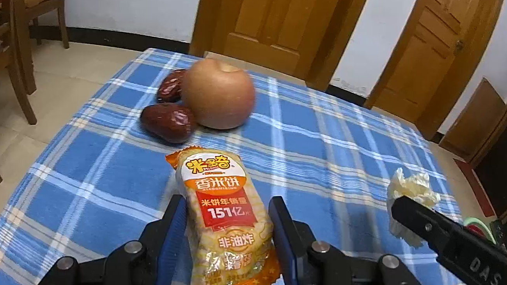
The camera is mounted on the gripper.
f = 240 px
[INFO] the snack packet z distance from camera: 0.10m.
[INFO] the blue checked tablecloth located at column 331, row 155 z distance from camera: 0.26m.
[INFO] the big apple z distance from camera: 0.21m.
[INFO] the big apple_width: 0.07m.
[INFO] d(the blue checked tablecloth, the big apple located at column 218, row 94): 0.15m.
